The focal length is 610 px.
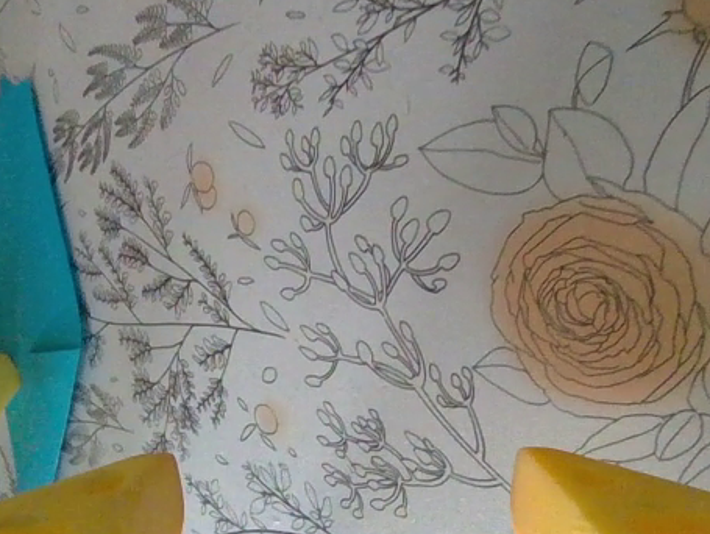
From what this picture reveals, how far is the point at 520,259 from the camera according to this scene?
117 mm

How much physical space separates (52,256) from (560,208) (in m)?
0.19

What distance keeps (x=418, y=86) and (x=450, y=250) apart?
34 millimetres

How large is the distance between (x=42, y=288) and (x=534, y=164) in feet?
0.66

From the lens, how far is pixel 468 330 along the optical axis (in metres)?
0.13

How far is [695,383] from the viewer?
102mm

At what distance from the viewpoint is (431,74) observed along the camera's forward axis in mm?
121

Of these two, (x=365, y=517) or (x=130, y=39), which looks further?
(x=130, y=39)

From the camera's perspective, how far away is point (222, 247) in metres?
0.17

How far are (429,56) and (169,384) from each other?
0.13 m

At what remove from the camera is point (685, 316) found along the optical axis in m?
0.10

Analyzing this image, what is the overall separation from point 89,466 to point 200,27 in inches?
7.00

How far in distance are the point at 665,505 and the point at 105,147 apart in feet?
0.60

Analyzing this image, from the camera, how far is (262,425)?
0.564ft

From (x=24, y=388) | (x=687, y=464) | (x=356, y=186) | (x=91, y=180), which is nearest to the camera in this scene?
(x=687, y=464)

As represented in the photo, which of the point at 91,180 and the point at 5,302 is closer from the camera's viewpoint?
the point at 91,180

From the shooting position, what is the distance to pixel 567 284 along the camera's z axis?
4.42 inches

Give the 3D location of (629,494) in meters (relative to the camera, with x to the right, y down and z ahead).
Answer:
(0.033, 0.028, 0.075)

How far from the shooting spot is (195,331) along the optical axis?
0.18 m

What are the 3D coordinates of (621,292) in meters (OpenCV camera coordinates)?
(0.046, 0.004, 0.107)

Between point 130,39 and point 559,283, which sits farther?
point 130,39

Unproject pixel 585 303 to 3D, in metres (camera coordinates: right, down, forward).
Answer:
(0.042, 0.007, 0.111)

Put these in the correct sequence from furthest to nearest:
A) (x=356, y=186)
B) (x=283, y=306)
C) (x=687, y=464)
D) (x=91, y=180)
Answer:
(x=91, y=180)
(x=283, y=306)
(x=356, y=186)
(x=687, y=464)
